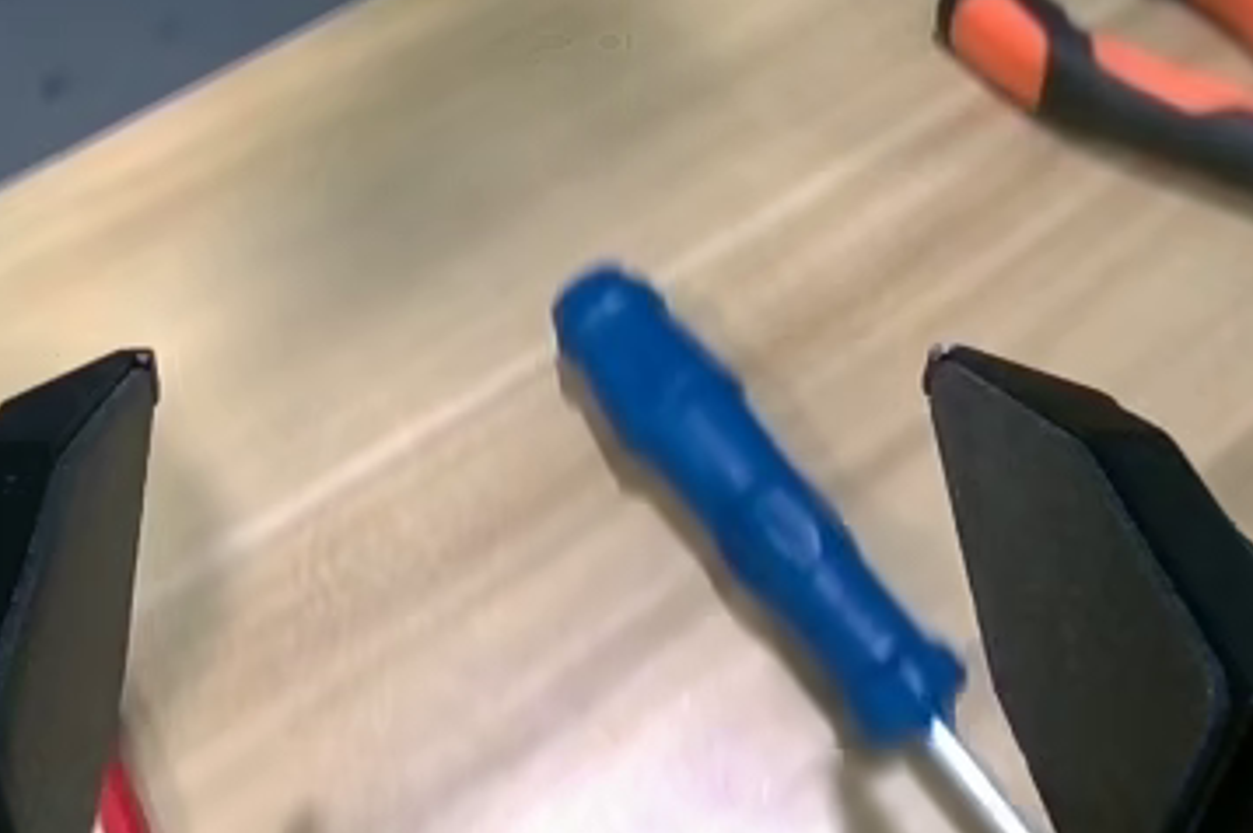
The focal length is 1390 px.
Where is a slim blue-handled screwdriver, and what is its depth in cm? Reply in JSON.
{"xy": [673, 407], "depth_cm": 21.8}
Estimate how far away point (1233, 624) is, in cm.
8.5
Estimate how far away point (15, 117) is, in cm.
26.7
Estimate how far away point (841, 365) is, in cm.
24.3
